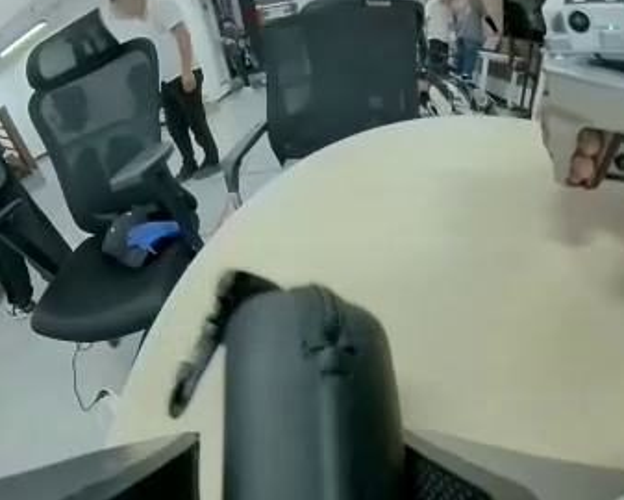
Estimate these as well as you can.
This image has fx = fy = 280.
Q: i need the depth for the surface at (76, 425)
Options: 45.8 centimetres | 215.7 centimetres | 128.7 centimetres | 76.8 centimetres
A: 76.8 centimetres
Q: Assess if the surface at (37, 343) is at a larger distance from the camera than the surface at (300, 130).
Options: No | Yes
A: Yes
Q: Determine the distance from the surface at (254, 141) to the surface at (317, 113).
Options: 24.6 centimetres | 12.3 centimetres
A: 24.6 centimetres
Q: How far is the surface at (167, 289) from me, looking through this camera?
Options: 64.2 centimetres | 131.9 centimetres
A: 64.2 centimetres
